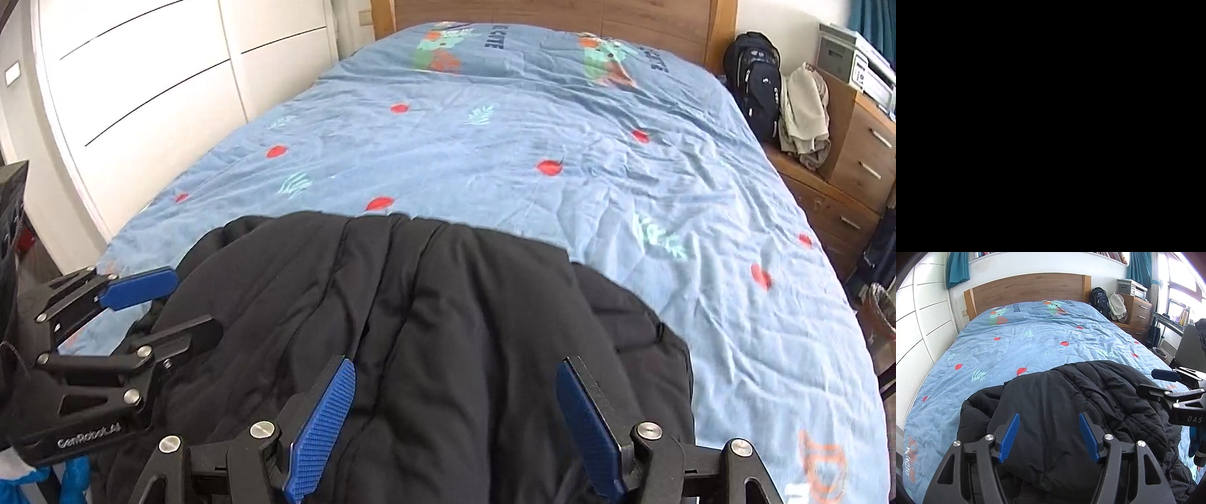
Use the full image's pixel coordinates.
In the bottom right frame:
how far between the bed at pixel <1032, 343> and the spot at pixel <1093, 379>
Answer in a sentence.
The distance from the bed at pixel <1032, 343> to the spot at pixel <1093, 379> is 0.44 metres.
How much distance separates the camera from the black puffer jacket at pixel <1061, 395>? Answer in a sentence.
The black puffer jacket at pixel <1061, 395> is at a depth of 0.18 metres.
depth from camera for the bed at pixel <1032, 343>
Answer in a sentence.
Seen from the camera, the bed at pixel <1032, 343> lies at a depth of 0.57 metres.
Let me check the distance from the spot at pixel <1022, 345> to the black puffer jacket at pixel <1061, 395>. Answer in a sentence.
The segment joining the spot at pixel <1022, 345> and the black puffer jacket at pixel <1061, 395> has a length of 0.45 metres.
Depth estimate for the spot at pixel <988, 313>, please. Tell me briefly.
The spot at pixel <988, 313> sits 0.95 metres from the camera.
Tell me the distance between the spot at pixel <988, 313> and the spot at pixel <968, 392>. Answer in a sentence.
The actual distance between the spot at pixel <988, 313> and the spot at pixel <968, 392> is close to 1.02 metres.
